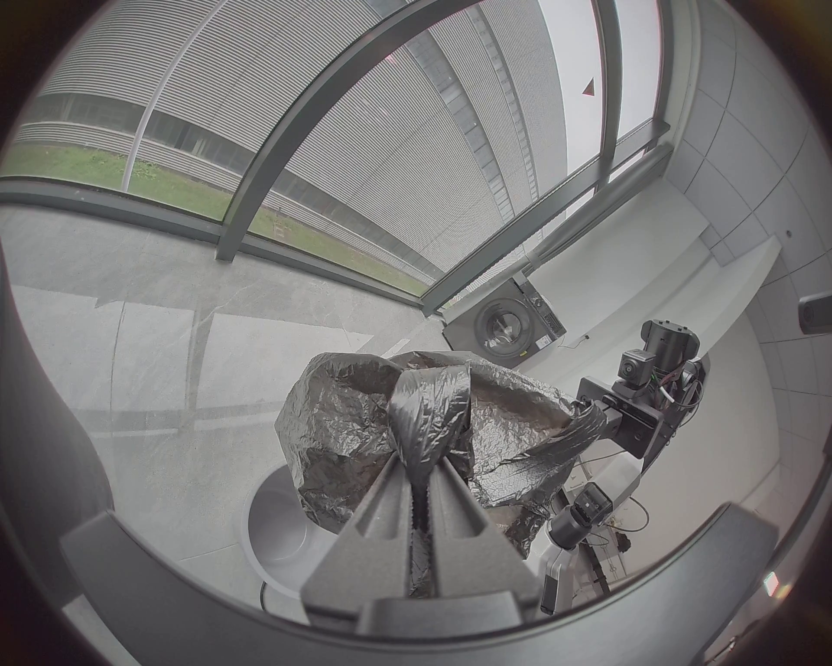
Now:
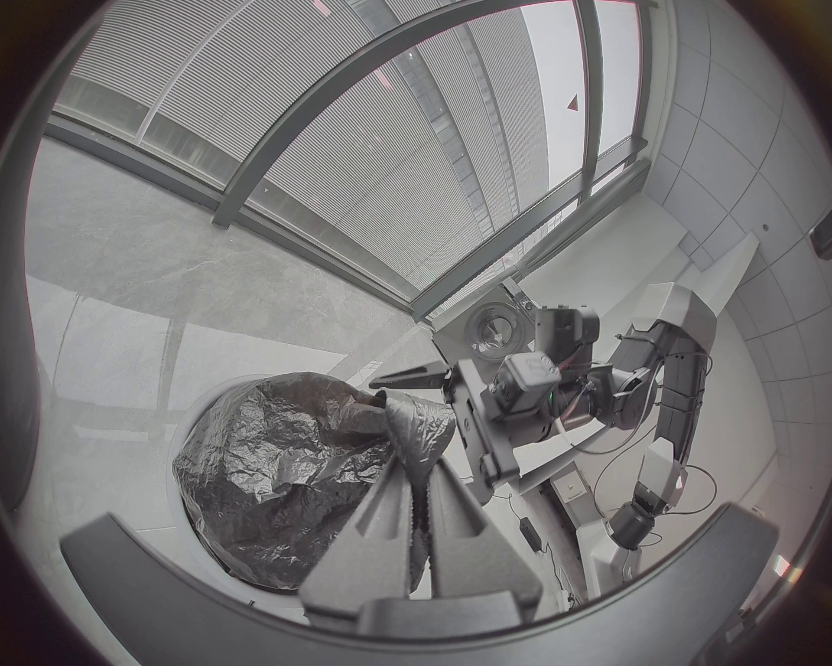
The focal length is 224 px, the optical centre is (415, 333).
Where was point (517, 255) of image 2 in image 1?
[533, 244]
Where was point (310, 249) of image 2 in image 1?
[317, 263]
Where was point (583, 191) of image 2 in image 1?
[599, 180]
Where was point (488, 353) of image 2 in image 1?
[497, 348]
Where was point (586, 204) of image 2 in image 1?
[604, 191]
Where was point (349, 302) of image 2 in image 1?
[356, 310]
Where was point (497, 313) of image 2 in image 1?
[506, 308]
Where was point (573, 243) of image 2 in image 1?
[589, 233]
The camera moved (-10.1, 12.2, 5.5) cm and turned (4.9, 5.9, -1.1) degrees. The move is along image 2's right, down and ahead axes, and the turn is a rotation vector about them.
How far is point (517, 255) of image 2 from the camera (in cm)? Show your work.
In image 1: (533, 244)
Lens distortion: too large to triangulate
Estimated depth ≈ 186.6 cm
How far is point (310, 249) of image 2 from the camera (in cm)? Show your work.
In image 1: (317, 263)
Lens distortion: too large to triangulate
Estimated depth ≈ 96.3 cm
